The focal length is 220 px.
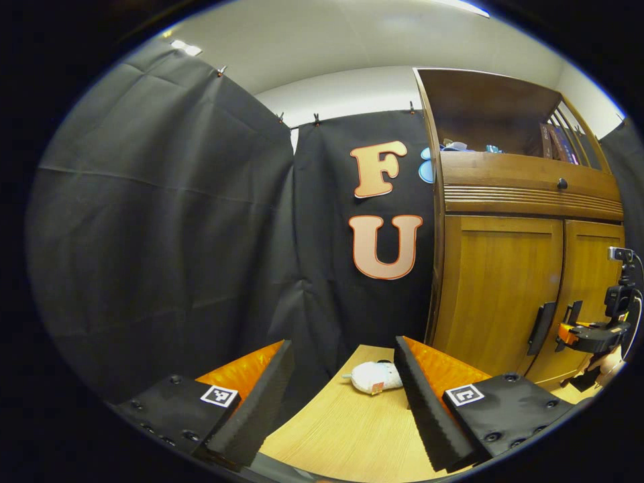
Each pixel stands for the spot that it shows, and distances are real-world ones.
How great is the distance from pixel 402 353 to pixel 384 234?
847mm

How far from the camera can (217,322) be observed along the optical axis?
61.2 centimetres

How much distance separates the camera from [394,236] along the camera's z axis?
0.900 meters

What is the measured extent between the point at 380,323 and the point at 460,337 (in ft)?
2.134

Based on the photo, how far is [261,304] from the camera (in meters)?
0.841

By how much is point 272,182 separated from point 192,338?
825mm

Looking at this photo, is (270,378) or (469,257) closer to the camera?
(270,378)

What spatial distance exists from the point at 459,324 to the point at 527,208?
0.303 m

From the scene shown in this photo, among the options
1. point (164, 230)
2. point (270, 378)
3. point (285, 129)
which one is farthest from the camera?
point (285, 129)

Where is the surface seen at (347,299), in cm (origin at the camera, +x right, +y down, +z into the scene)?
(12.1, 32.8, 102.4)

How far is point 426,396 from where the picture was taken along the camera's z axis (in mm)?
63

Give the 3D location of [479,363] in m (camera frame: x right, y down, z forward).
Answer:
(0.338, 0.312, 0.303)

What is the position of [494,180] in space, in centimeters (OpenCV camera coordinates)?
(33.8, -14.3, 30.7)

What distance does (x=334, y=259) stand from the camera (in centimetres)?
106.0

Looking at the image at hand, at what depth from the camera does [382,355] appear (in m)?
0.770

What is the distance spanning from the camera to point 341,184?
41.43 inches

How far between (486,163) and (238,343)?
961 millimetres

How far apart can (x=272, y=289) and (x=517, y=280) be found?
880mm

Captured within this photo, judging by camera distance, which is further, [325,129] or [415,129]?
[325,129]

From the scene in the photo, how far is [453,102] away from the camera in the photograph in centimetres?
57.6

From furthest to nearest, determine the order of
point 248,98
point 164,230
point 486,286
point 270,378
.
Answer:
point 248,98 → point 164,230 → point 486,286 → point 270,378

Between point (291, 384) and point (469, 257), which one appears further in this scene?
point (291, 384)

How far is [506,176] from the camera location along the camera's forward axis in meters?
0.292
